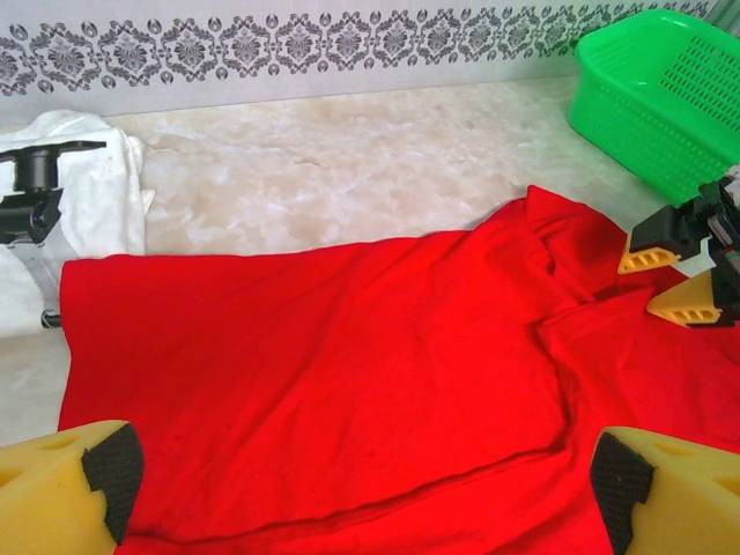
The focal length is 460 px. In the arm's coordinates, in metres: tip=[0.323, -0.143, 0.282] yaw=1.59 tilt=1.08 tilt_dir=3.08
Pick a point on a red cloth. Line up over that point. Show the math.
Red cloth: pixel (397, 396)
Where the gripper would land: (305, 552)
Offset right in the image: about 0.066 m
Offset up in the image: about 0.112 m
Image right, in the arm's axes = (cos(yaw), sin(yaw)) = (cos(1.59), sin(1.59)) = (-0.019, 1.000)
Image up, in the arm's axes = (-sin(yaw), cos(yaw)) = (-1.000, -0.019)
Move = offset right * image right + offset up * image up = 0.066 * (-0.019, 1.000) + 0.112 * (-1.000, -0.019) = (-0.113, 0.064) m
New position = tip + move = (0.323, -0.143) + (-0.113, 0.064) = (0.210, -0.079) m
Length of the move = sqrt((-0.113)^2 + 0.064^2) = 0.130 m
Already lined up (within 0.02 m)? 0.130 >= 0.02, so no
